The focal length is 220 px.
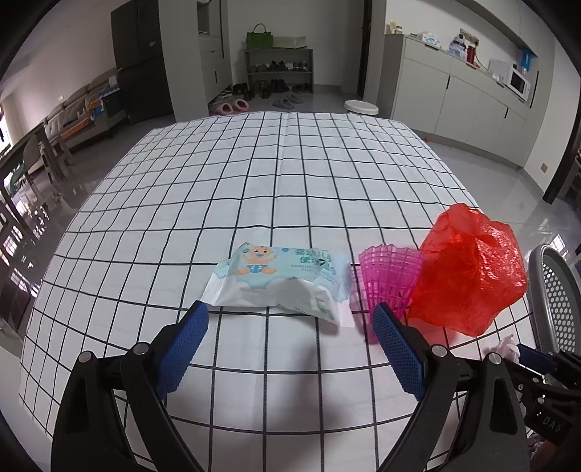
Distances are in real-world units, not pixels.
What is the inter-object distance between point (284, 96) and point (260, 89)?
347 mm

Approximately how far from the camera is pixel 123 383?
0.044 metres

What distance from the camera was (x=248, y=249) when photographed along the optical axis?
177 millimetres

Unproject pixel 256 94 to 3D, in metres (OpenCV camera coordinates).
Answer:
(-0.413, -1.789, 2.231)

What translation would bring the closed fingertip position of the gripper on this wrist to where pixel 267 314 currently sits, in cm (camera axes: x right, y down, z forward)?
(-1.9, 2.2, 4.0)

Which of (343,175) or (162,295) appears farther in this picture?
(343,175)

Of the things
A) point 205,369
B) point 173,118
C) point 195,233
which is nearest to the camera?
point 205,369

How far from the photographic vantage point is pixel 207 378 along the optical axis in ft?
0.441

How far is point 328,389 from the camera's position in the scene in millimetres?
132

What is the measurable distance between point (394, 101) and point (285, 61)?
167.4cm

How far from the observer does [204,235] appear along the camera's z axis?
22.3 cm

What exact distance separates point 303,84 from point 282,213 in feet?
9.324

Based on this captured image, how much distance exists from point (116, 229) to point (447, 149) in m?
2.092

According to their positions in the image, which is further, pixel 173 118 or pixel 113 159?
pixel 173 118

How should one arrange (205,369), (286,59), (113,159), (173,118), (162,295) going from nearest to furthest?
(205,369)
(162,295)
(113,159)
(173,118)
(286,59)

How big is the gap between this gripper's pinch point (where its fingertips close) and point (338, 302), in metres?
0.043

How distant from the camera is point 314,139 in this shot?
367mm

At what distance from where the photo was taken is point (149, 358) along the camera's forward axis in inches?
2.37

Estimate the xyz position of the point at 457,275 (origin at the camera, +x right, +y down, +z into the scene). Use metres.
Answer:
(0.112, 0.022, 0.118)

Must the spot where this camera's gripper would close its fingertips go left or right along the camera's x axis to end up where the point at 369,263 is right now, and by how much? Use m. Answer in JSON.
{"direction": "right", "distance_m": 0.064}

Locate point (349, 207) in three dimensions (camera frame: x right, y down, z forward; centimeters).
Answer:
(6.8, -4.2, 25.1)

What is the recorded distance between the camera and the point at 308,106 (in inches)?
72.87

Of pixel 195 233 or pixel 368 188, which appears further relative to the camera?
pixel 368 188

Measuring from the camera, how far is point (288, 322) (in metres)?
0.166

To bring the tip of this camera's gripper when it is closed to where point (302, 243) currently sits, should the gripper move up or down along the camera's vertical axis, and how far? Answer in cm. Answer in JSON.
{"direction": "up", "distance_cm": 3.5}

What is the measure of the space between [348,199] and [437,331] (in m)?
0.178

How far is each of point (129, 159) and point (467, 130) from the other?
7.381 ft
